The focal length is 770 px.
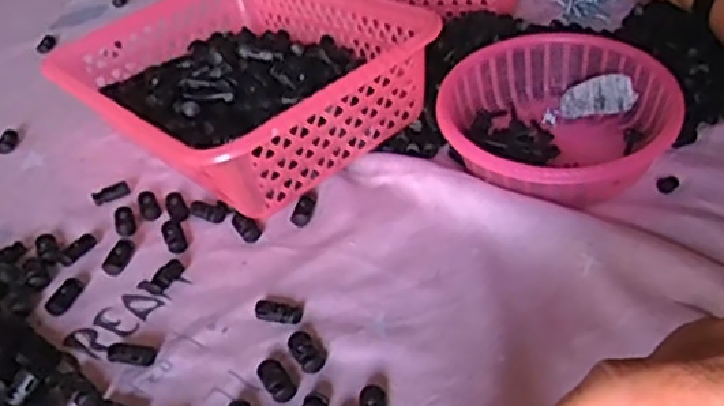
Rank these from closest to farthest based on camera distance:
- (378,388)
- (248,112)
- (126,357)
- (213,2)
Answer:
(378,388) → (126,357) → (248,112) → (213,2)

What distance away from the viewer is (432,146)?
23.19 inches

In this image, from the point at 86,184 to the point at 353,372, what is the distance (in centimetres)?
31.3

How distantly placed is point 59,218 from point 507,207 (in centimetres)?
33.1

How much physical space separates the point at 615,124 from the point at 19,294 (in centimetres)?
43.2

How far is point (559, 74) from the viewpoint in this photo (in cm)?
60.6

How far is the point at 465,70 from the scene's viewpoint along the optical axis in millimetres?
585

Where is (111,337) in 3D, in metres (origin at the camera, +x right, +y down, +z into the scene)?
(-0.151, 0.083, 0.484)

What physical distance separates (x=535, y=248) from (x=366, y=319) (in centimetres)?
11.6

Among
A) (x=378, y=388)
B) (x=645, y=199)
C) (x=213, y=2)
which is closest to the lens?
(x=378, y=388)

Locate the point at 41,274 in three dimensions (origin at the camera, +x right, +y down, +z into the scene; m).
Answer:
(-0.210, 0.049, 0.536)

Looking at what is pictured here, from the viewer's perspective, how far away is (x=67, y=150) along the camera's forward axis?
0.682 metres

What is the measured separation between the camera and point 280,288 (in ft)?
1.621

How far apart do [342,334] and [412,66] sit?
20.9 centimetres

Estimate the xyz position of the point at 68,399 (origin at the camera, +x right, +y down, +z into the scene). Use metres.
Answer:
(-0.159, 0.109, 0.436)

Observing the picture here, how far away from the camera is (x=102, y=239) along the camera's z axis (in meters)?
0.564

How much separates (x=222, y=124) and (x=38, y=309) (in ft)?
0.560

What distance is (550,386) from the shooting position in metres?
0.397

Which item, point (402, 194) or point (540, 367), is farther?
point (402, 194)

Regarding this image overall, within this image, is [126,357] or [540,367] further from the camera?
[126,357]

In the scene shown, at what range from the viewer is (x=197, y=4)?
0.720 metres

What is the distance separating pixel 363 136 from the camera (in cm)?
56.1
